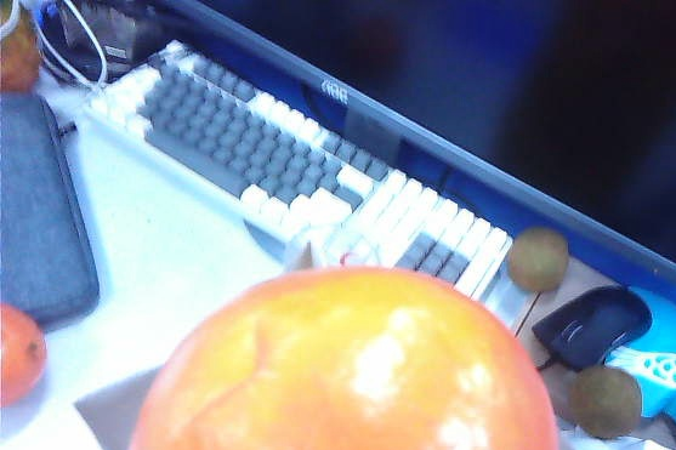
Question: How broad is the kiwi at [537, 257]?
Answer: 2.3 inches.

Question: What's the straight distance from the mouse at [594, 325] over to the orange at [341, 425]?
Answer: 18.1 inches.

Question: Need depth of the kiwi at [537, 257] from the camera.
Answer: 21.4 inches.

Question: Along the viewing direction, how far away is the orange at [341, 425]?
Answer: 3.1 inches.

